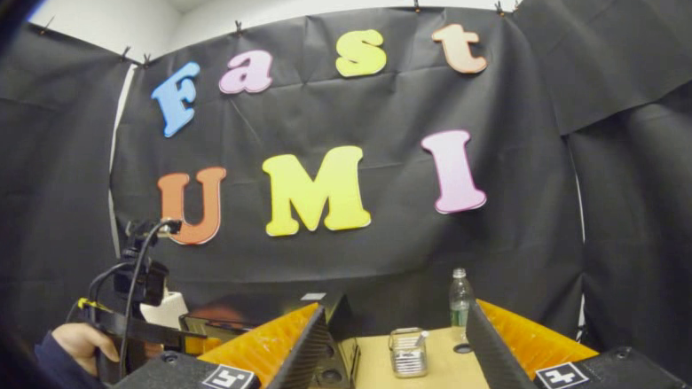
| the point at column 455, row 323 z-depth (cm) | 63 |
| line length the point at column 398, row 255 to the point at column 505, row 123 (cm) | 66 |
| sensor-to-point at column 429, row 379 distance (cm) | 47 |
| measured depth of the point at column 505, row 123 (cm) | 89 |
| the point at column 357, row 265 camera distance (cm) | 89 |
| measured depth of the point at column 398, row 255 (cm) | 88 |
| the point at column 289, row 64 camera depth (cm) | 105 |
